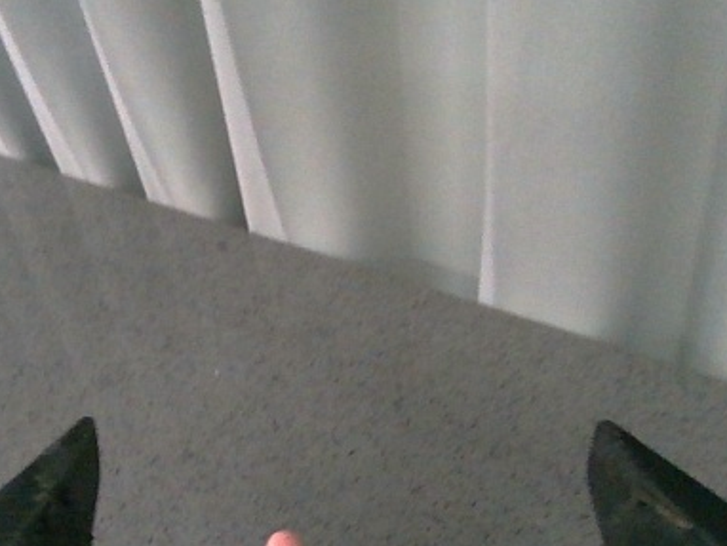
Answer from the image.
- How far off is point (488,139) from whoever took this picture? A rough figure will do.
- 0.43 metres.
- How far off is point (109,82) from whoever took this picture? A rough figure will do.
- 0.58 metres.
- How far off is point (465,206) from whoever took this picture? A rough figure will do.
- 0.52 metres.
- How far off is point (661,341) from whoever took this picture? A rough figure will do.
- 0.52 metres.
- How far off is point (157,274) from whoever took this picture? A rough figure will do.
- 0.60 metres.
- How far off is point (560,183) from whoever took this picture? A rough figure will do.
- 0.44 metres.
